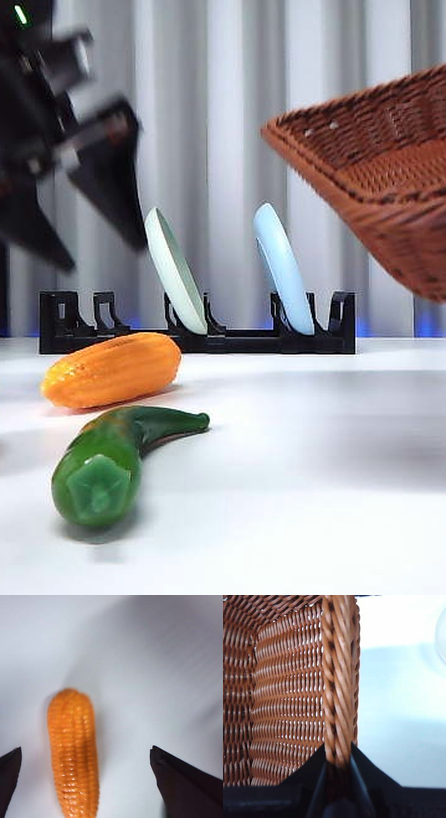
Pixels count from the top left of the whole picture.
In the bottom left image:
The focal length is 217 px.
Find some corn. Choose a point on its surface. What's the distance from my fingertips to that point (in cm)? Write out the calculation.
Where the fingertips would meet: pixel (86, 754), depth ≈ 13.3 cm
Corn: pixel (73, 753), depth ≈ 19.6 cm
Forward = object depth − fingertip depth = 19.6 − 13.3 = 6.3 cm
Right of the fingertips ≈ -1.3 cm
Down from the fingertips ≈ 1.2 cm
Distance = √(forward² + right² + down²) = √(6.3² + (-1.3)² + 1.2²) = 6.5 cm
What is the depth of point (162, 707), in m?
0.277
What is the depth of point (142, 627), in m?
0.309
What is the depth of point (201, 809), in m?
0.065
